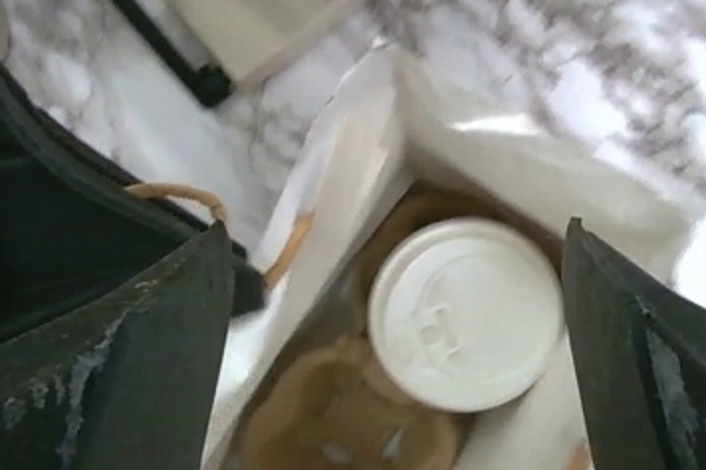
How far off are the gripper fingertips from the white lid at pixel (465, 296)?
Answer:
Distance is 216 mm.
